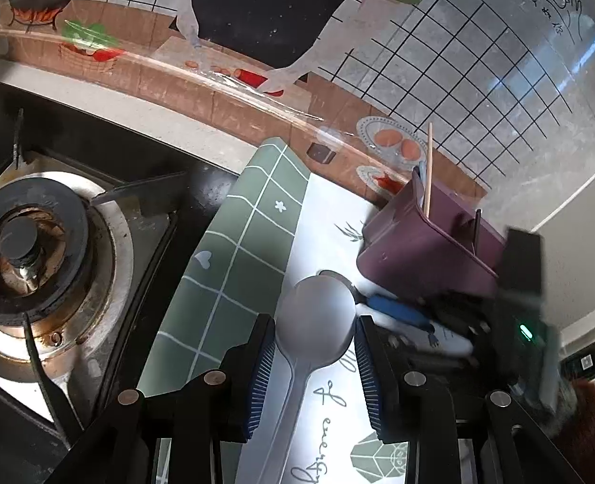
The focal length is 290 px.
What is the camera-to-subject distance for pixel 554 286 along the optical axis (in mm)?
327

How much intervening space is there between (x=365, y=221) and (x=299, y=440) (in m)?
0.271

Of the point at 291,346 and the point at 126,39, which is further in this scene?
the point at 126,39

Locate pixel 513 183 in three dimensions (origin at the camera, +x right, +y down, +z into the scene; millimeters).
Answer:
(324, -90, 346)

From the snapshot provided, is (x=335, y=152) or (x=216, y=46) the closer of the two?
(x=216, y=46)

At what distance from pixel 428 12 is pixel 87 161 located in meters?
0.374

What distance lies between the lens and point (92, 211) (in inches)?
7.84

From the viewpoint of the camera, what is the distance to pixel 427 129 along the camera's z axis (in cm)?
30.0

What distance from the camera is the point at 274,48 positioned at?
0.274m

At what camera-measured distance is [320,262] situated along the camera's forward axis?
29.3 cm

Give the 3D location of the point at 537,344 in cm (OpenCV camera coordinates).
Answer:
(12.1, 5.2, 10.4)

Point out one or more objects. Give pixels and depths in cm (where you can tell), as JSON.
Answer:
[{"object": "gas burner", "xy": [27, 257]}, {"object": "blue handle", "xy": [398, 309], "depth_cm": 23.7}, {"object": "white plastic spoon", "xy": [312, 305], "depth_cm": 12.9}, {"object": "purple utensil holder", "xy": [427, 252], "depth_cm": 26.2}]

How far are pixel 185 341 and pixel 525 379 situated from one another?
21.4 cm

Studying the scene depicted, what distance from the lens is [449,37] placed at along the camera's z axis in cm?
22.8

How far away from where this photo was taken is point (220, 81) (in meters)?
0.304

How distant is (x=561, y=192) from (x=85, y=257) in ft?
2.001

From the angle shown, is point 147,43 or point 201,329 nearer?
point 201,329

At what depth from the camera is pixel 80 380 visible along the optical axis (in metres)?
0.131
